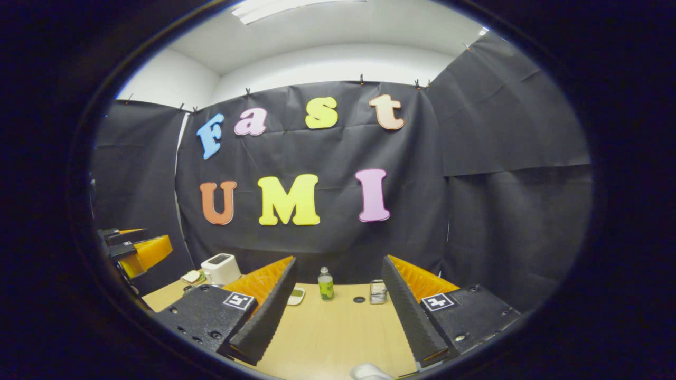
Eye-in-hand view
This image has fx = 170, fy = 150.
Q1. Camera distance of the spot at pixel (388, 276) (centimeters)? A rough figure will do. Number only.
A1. 12

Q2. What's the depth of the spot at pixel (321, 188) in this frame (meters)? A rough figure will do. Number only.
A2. 0.90

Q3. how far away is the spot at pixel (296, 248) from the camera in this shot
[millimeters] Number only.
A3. 864

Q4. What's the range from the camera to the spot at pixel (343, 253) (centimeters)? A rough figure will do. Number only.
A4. 87

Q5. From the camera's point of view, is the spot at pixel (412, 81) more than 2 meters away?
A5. no

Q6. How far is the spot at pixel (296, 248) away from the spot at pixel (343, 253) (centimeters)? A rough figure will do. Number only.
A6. 26

